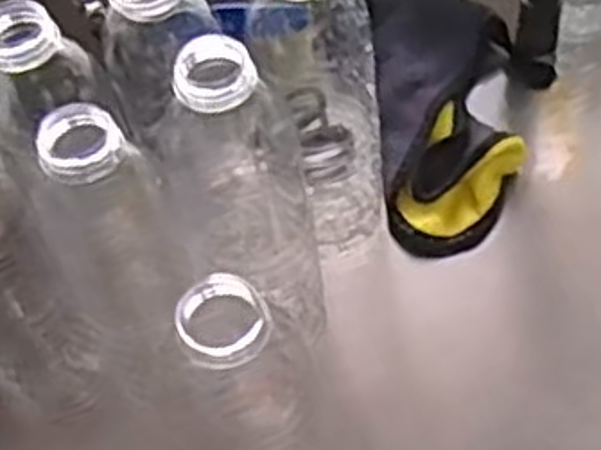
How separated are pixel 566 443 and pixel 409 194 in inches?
6.67

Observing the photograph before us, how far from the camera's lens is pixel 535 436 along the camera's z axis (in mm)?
559

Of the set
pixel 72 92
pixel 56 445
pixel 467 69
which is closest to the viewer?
pixel 72 92

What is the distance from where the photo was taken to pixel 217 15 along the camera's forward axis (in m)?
0.517

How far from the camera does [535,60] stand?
0.692m

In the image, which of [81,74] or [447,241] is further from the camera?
[447,241]

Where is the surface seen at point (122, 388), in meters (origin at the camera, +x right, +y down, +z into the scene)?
(-0.096, 0.089, 0.594)

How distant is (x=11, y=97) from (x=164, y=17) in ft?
0.395

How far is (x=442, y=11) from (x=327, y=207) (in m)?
0.157

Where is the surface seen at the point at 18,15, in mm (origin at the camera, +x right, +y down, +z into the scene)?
(-119, -89, 469)

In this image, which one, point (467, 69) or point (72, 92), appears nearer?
point (72, 92)

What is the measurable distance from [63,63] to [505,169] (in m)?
0.272

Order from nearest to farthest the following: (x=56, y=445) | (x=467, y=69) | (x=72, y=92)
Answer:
(x=72, y=92) < (x=56, y=445) < (x=467, y=69)

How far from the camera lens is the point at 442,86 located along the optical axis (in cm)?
66.6

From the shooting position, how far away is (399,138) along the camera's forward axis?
2.121 feet

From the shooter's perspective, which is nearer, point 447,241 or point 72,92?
point 72,92

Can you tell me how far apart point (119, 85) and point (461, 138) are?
0.714ft

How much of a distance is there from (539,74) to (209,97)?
1.058 ft

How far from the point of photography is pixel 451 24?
0.687m

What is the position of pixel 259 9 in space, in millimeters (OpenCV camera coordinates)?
(-19, -101, 514)

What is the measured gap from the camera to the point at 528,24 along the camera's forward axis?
2.227 feet

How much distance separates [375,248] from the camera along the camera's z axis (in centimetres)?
63.6

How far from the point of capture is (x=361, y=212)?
0.633 m
